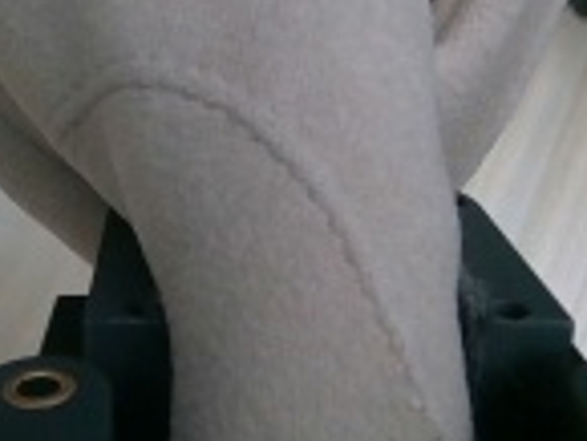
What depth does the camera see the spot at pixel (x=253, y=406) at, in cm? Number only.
7.6
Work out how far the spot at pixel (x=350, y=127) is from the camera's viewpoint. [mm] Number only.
85
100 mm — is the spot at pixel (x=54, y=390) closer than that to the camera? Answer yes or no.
Yes.
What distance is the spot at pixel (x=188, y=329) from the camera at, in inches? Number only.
3.2
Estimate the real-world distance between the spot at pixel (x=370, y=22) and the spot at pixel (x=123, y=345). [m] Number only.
0.041
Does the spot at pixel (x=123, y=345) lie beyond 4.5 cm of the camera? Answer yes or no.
Yes.
